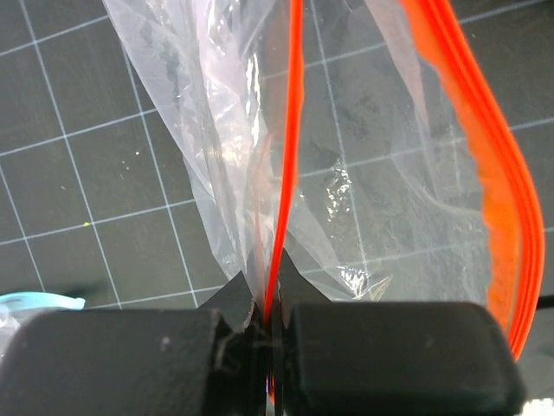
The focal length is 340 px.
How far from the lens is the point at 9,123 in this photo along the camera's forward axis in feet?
1.35

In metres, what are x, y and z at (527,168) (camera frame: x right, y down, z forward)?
(0.247, -0.041, 0.332)

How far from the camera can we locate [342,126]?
1.226 ft

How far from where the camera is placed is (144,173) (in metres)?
0.40

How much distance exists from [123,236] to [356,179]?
288 millimetres

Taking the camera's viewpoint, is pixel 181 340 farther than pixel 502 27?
No

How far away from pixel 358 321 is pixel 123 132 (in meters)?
0.41

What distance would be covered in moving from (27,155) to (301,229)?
349 millimetres

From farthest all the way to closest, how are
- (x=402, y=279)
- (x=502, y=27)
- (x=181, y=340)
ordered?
(x=402, y=279)
(x=502, y=27)
(x=181, y=340)

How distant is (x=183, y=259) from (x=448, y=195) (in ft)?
1.02

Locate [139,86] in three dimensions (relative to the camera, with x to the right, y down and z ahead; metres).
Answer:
(-0.154, -0.138, 0.376)

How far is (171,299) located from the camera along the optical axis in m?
0.42

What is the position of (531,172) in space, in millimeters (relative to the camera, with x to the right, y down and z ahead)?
(253, -38, 334)

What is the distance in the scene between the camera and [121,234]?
1.369ft

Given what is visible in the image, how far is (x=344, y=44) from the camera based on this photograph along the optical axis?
0.35 meters

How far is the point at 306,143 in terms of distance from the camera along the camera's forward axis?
0.37 meters

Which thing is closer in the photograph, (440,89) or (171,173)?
(440,89)

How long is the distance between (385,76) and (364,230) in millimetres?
165

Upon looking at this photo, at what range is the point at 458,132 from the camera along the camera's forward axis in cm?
34.6

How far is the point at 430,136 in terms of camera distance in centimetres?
35.5

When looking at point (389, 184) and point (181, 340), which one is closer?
point (181, 340)

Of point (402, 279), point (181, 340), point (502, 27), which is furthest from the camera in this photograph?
point (402, 279)

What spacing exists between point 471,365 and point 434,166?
362mm
